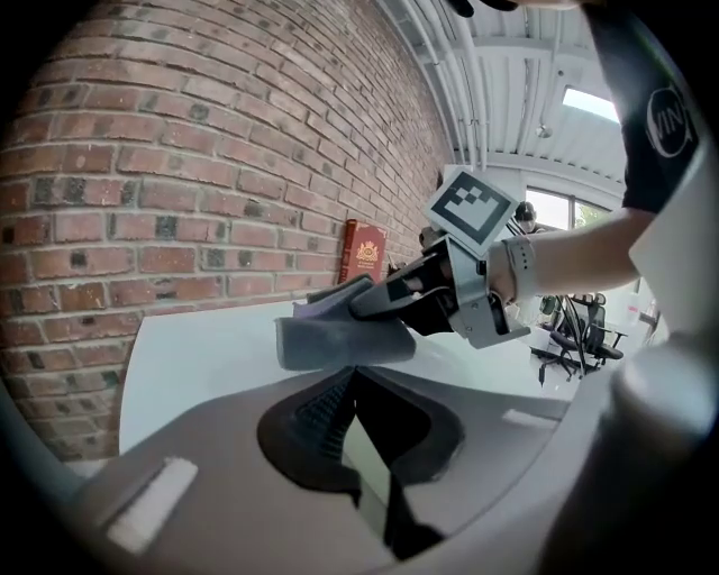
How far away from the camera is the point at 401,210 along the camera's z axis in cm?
93.6

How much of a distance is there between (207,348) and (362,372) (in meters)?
0.25

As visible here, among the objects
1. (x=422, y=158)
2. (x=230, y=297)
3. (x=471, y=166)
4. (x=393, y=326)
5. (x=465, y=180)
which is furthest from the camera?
(x=471, y=166)

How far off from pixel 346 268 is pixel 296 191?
0.29 meters

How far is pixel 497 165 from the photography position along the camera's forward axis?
80.69 inches

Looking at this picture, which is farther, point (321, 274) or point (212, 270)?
point (321, 274)

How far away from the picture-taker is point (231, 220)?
300mm

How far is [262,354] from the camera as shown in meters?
0.23

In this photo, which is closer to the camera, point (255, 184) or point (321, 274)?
point (255, 184)

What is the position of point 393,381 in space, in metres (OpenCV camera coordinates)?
(0.020, 0.052, 0.082)

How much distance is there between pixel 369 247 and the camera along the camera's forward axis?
0.63 metres

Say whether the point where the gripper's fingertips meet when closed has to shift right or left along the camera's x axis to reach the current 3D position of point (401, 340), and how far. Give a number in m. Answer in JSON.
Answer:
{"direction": "right", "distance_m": 0.045}

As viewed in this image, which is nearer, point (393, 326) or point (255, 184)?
point (393, 326)

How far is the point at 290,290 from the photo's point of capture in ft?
1.54

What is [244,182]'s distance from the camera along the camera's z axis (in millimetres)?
294

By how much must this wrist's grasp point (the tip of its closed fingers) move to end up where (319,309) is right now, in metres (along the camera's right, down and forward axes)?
(-0.052, -0.024, 0.086)

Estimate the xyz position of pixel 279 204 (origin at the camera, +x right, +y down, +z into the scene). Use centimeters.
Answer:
(-19.3, -19.9, 37.7)

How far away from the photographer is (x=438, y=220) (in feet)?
0.42

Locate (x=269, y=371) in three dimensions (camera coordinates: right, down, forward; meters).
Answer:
(-0.118, 0.116, 0.198)

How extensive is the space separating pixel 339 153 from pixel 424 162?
971 mm

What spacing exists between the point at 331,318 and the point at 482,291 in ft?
0.51

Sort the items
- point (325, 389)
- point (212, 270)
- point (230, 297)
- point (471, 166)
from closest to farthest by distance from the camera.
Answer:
1. point (325, 389)
2. point (212, 270)
3. point (230, 297)
4. point (471, 166)

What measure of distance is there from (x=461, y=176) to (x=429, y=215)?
0.161 feet

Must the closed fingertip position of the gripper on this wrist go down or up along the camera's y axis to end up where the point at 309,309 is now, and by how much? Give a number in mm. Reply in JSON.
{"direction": "up", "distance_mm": 24}

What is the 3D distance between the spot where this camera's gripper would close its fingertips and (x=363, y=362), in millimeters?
77

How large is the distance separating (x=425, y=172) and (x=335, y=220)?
3.533 feet

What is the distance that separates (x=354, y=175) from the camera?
558 millimetres
